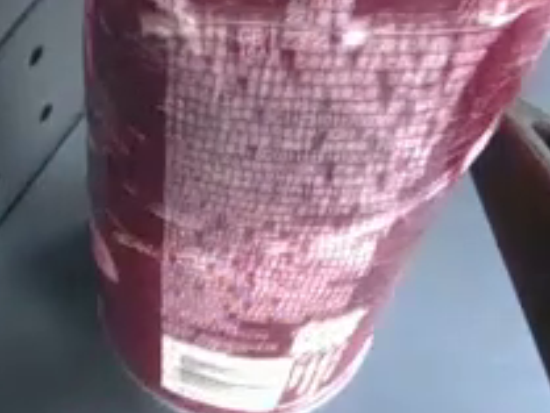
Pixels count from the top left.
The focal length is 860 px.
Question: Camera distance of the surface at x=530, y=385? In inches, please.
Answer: Approx. 8.6 in.

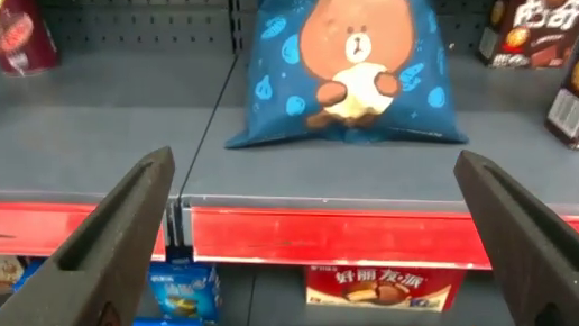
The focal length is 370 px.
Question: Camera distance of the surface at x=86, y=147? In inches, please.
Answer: Approx. 12.3 in.

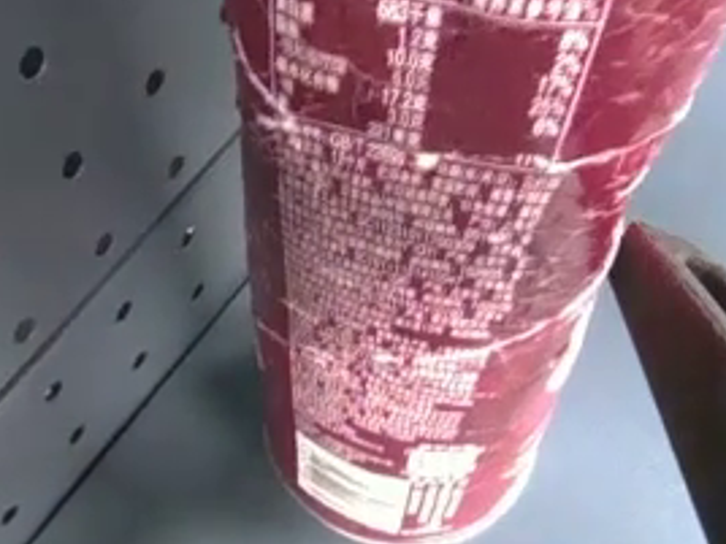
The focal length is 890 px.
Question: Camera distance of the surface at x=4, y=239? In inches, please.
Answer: Approx. 5.8 in.

